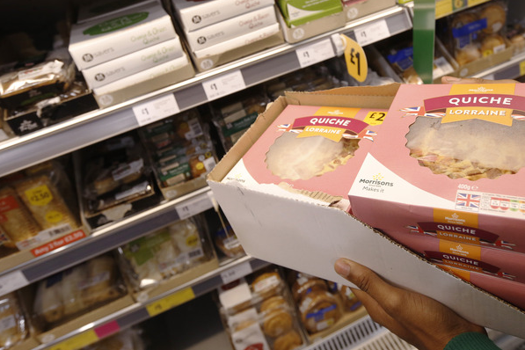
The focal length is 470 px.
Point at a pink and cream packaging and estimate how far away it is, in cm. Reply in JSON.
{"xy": [500, 194], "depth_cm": 40.9}
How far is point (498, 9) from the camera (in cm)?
110.5
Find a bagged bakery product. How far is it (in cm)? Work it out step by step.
Pixel: (76, 290)
Opposite edges: (33, 312), (117, 271)
Size in the image = √((117 - 33)² + (312 - 271)²) = 93 px
True size ≈ 19.0 cm
Depth = focal length × true size / size in the image = 470 × 19.0 / 93 = 96.0 cm
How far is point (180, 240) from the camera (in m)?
0.992
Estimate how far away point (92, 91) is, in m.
0.736
